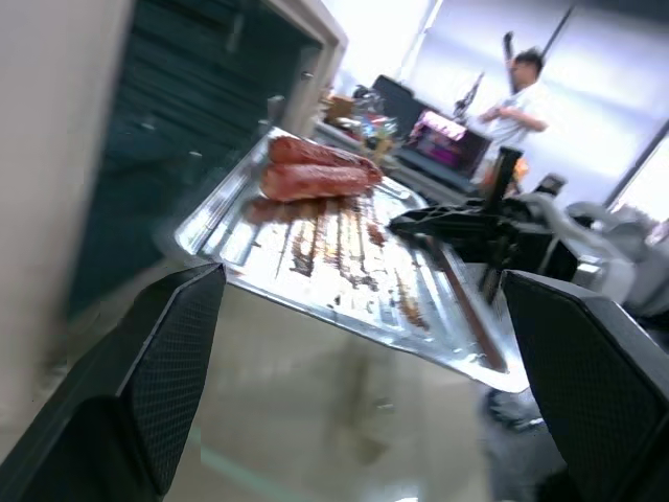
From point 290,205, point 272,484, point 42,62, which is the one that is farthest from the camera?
point 290,205

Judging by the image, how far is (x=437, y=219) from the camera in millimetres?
306

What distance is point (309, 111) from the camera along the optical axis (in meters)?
0.409

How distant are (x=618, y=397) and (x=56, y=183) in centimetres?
13.6

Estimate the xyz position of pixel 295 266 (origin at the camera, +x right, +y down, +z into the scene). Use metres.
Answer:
(-0.019, 0.006, 0.203)

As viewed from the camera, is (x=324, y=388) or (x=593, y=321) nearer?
(x=593, y=321)

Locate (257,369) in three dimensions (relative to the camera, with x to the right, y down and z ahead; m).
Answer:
(-0.047, 0.073, 0.257)

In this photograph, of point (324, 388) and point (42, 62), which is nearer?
point (42, 62)

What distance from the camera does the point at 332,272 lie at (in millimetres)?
213

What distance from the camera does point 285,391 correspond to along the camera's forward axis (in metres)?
0.251

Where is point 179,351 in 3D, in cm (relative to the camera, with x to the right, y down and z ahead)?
(-2.7, 1.7, 7.3)

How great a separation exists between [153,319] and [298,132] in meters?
0.377

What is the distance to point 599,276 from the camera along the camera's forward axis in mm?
240

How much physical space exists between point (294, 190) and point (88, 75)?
16.7 cm

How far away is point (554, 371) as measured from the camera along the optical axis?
0.078 meters

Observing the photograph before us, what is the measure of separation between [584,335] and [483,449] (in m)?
0.256

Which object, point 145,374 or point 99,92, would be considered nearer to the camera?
point 145,374

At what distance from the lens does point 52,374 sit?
0.154m

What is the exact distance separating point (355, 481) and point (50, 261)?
0.182 meters

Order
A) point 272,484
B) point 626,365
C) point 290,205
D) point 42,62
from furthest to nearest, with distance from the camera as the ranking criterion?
point 290,205, point 272,484, point 42,62, point 626,365

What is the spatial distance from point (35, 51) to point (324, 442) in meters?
0.216

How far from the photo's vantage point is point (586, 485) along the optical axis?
2.68 inches

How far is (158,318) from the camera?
68 millimetres
